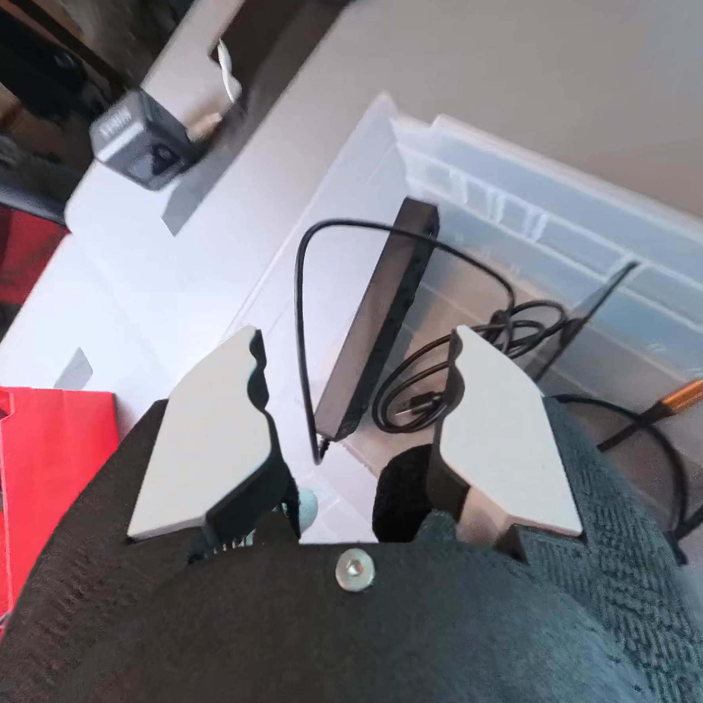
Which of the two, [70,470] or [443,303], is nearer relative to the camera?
[443,303]

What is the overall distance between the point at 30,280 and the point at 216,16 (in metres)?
1.650

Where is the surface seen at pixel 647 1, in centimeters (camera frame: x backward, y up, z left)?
(-20.7, 23.5, -19.8)

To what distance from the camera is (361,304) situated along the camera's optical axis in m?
0.216

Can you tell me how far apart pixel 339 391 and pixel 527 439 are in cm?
14.9

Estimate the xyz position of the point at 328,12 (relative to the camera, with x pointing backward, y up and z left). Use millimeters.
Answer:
(-303, 324, 21)

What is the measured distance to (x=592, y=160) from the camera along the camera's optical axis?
0.212m

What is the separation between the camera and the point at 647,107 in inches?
7.98

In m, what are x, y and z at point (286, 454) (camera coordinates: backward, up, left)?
(-0.283, -0.091, 0.057)

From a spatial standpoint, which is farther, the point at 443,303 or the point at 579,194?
the point at 443,303

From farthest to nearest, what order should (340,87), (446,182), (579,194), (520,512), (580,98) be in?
(340,87), (580,98), (446,182), (579,194), (520,512)

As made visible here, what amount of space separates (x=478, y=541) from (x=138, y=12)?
8.289 ft

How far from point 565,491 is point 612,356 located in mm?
184

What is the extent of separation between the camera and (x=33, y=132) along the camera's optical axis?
68.05 inches

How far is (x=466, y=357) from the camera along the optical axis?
10.3cm

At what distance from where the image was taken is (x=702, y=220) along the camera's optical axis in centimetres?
18.9

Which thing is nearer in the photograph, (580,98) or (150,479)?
(150,479)

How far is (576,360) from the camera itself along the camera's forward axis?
0.205 meters

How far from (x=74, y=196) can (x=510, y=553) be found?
23.21 inches

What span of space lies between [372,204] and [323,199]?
0.162 feet

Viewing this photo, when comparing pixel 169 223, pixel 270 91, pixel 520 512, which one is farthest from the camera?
pixel 169 223

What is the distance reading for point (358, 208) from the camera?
0.899ft

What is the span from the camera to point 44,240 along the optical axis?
1445mm
